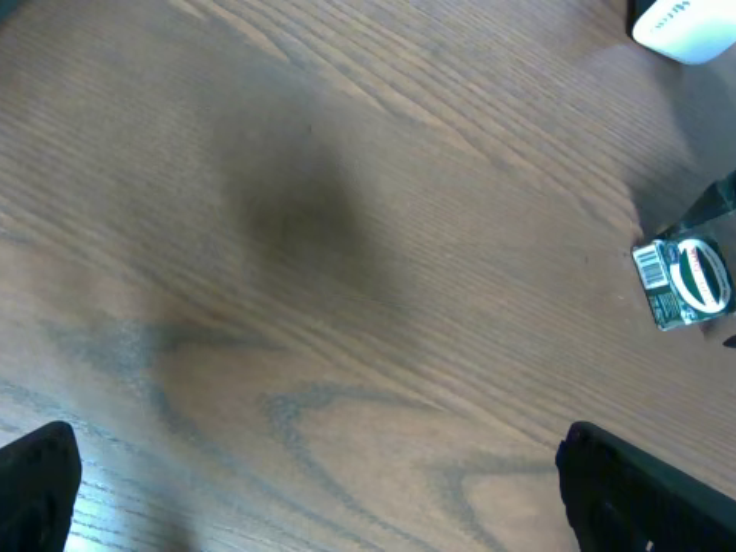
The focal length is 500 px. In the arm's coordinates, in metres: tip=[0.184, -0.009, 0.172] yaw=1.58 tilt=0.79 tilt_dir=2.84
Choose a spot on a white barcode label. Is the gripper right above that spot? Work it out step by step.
White barcode label: at (646, 258)
Where the gripper would land: (210, 432)
Error right in the picture: about 0.312 m
Error up in the picture: about 0.125 m
Picture right, in the arm's axes = (cos(yaw), sin(yaw)) = (cos(1.58), sin(1.58)) = (-0.009, 1.000)
Picture up, in the arm's axes = (-sin(yaw), cos(yaw)) = (-1.000, -0.009)
Move = error right * picture right + error up * picture up = 0.312 * (-0.009, 1.000) + 0.125 * (-1.000, -0.009) = (-0.128, 0.311) m
Target = tip + move = (0.184, -0.009) + (-0.128, 0.311) = (0.056, 0.302) m
Distance to move = sqrt((-0.128)^2 + 0.311^2) = 0.336 m
Lined up (within 0.02 m)? 0.336 >= 0.02, so no
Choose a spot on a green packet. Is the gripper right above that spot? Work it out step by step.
Green packet: at (690, 293)
Where the gripper would land: (210, 432)
Error right in the picture: about 0.332 m
Error up in the picture: about 0.096 m
Picture right, in the arm's axes = (cos(yaw), sin(yaw)) = (cos(1.58), sin(1.58)) = (-0.009, 1.000)
Picture up, in the arm's axes = (-sin(yaw), cos(yaw)) = (-1.000, -0.009)
Move = error right * picture right + error up * picture up = 0.332 * (-0.009, 1.000) + 0.096 * (-1.000, -0.009) = (-0.099, 0.331) m
Target = tip + move = (0.184, -0.009) + (-0.099, 0.331) = (0.085, 0.322) m
Distance to move = sqrt((-0.099)^2 + 0.331^2) = 0.345 m
Lined up (within 0.02 m)? 0.345 >= 0.02, so no
